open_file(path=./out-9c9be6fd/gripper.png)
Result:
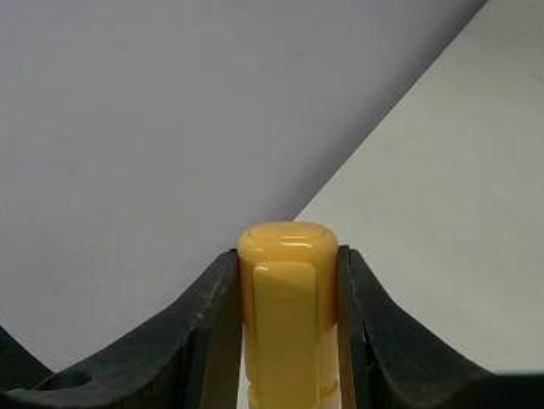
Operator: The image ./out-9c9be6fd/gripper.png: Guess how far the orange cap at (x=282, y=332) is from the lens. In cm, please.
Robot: 14.1 centimetres
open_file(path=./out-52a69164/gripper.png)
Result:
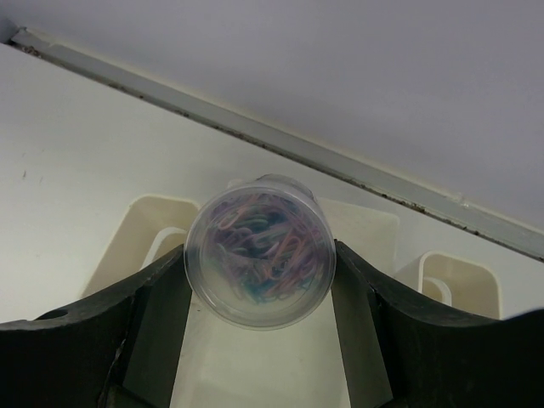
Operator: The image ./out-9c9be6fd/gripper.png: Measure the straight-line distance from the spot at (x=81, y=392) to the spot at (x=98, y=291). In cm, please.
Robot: 52.9 centimetres
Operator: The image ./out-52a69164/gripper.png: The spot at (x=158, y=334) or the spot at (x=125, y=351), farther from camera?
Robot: The spot at (x=158, y=334)
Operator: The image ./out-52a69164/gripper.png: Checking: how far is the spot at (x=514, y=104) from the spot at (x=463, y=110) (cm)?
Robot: 3.4 centimetres
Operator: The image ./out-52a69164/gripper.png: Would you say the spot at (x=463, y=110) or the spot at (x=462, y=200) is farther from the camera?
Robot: The spot at (x=462, y=200)
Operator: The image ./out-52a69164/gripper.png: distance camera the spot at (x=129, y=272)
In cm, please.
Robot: 18.4 centimetres
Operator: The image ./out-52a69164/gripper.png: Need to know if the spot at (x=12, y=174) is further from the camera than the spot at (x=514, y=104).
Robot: Yes
